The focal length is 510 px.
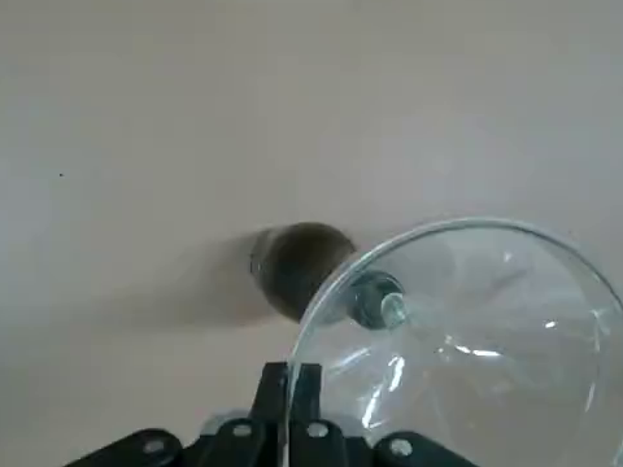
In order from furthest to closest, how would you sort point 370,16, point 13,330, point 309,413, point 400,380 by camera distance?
point 370,16
point 13,330
point 400,380
point 309,413

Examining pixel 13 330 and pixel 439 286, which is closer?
pixel 439 286

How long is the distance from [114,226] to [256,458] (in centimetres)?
44.7

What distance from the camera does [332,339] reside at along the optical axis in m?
0.168

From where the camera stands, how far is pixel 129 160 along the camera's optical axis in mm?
509

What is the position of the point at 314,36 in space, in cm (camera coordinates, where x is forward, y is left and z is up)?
(54.4, -0.4, 21.4)

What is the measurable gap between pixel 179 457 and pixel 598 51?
0.688m

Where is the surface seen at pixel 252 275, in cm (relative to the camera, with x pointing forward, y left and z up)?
(52.3, 6.1, -4.4)

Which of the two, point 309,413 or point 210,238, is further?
point 210,238

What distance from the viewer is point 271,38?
0.535 m

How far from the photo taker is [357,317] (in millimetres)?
173

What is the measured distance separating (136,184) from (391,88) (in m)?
0.292

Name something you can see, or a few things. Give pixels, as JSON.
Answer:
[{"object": "clear funnel", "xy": [475, 357]}]

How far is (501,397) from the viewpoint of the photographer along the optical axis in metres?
0.188

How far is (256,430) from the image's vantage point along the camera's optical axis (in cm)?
11.2

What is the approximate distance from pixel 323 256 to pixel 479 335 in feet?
0.589

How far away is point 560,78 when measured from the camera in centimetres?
59.8

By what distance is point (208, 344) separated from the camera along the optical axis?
522 mm
